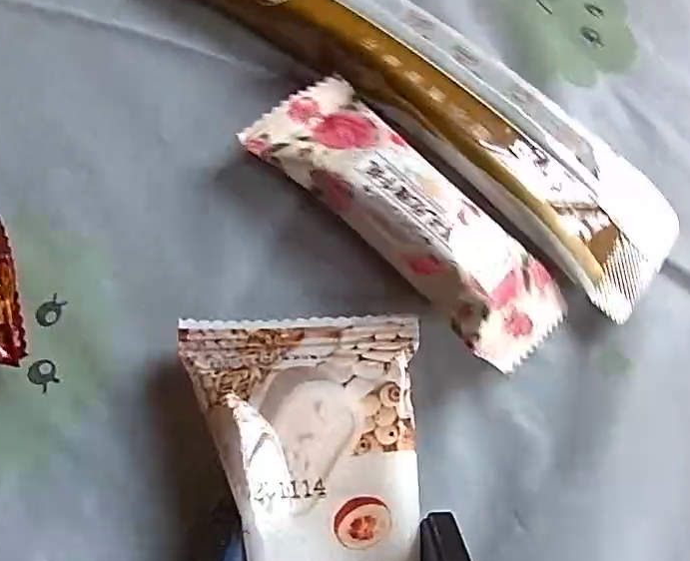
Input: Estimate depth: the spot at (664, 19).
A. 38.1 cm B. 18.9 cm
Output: B. 18.9 cm
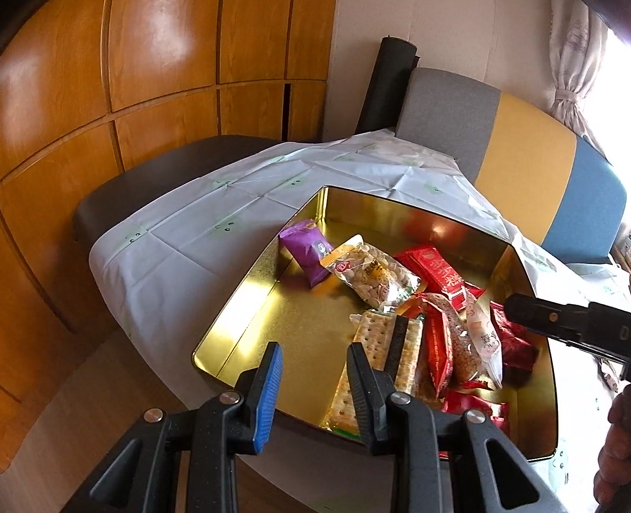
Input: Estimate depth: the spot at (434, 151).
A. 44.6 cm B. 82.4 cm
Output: B. 82.4 cm
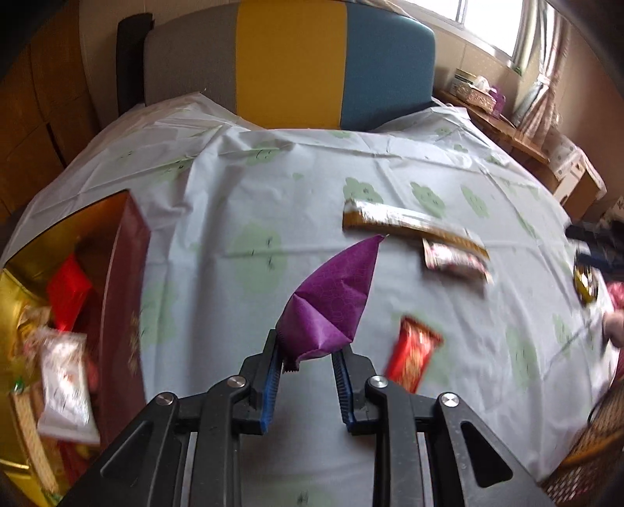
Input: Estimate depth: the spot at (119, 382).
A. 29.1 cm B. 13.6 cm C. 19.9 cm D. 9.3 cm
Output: D. 9.3 cm
